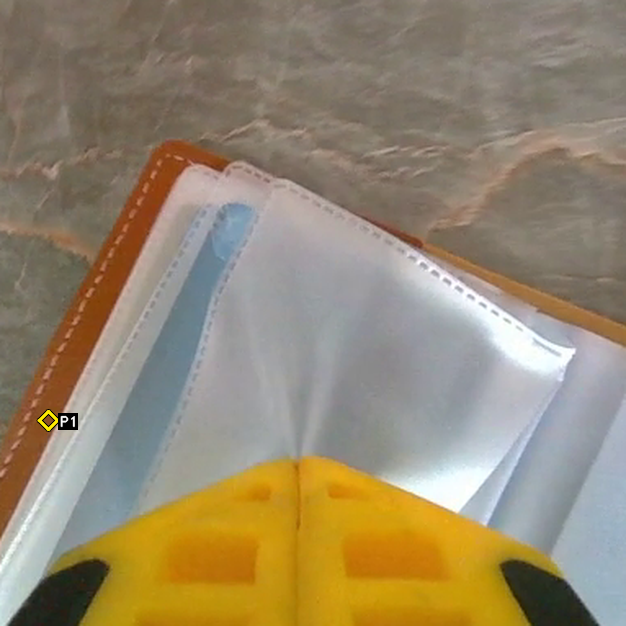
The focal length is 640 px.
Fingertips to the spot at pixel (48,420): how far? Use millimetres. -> 62
